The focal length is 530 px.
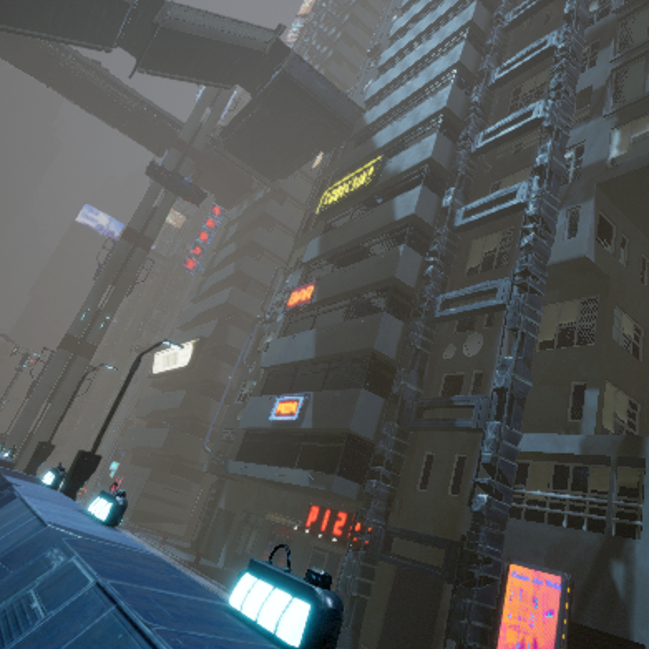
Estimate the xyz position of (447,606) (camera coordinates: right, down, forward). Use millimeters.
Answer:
(3580, 8042, 15336)

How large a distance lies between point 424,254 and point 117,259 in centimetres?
2718

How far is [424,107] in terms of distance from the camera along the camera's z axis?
24830 mm

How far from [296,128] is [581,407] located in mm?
26864

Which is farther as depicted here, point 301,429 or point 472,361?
point 301,429

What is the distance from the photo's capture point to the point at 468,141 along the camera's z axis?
21715 millimetres

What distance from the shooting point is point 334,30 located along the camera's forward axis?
195 feet

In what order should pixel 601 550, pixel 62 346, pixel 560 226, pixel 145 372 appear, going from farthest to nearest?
pixel 145 372 > pixel 62 346 > pixel 560 226 > pixel 601 550

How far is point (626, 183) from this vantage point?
17055 millimetres

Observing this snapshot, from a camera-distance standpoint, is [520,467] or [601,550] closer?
[601,550]

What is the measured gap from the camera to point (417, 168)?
23.0 meters

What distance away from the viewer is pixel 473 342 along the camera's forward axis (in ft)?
62.6

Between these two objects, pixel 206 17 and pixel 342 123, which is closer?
pixel 206 17

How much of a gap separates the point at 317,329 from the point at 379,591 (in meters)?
10.4

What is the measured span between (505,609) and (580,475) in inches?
178

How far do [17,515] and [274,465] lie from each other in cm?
1392

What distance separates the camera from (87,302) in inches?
1547

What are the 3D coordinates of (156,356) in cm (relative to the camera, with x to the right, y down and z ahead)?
(-1510, 272, 5071)

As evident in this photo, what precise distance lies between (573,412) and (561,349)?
232 centimetres

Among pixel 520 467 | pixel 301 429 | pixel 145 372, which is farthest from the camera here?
pixel 145 372

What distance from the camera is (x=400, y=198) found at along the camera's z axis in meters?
22.5

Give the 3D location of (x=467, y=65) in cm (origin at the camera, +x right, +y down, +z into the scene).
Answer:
(687, -1244, 2430)

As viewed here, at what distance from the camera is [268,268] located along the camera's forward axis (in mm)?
46279
